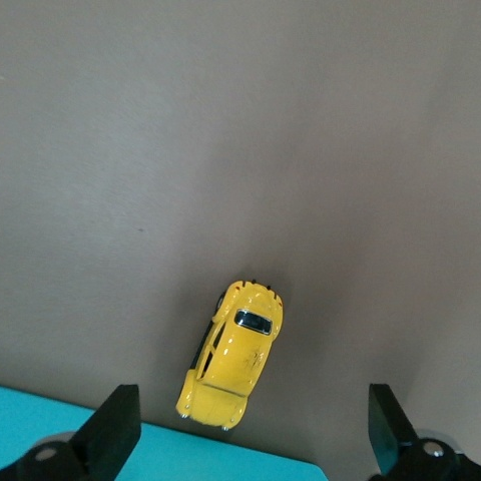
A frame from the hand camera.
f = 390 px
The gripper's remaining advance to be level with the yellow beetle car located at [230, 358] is 0.082 m.
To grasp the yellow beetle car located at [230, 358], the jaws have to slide left.
